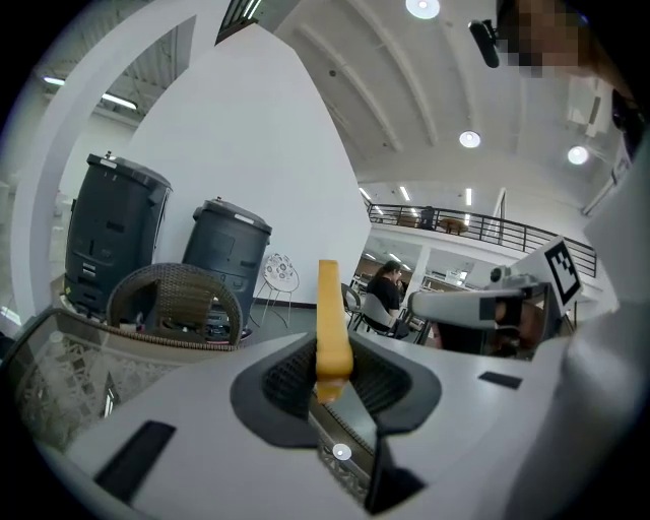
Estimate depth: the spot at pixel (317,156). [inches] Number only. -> 80.0
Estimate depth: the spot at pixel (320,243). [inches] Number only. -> 99.5
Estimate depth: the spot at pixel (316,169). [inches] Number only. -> 82.0
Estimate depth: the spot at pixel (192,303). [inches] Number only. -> 21.9
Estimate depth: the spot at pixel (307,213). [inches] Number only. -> 86.4
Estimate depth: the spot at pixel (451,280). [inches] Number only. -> 135.1
